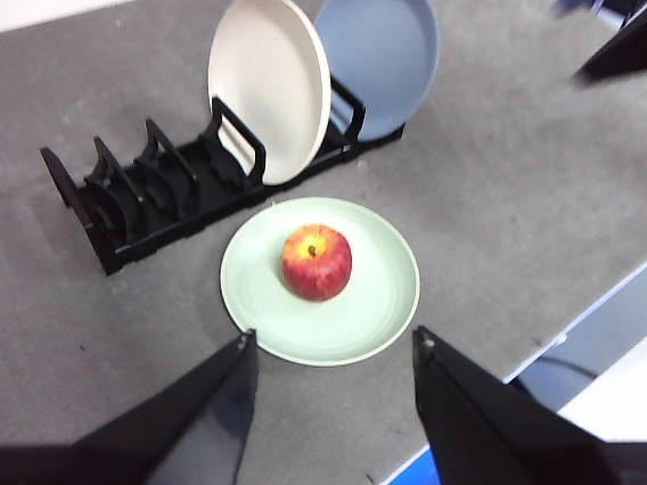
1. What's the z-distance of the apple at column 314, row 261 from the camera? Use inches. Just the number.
19.0
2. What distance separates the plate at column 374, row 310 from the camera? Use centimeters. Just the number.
52.3
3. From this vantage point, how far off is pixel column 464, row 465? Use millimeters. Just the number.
97
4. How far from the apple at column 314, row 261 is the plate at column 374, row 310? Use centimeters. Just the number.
8.8
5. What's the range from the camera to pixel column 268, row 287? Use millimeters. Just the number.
532
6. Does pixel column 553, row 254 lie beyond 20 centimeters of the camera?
Yes.
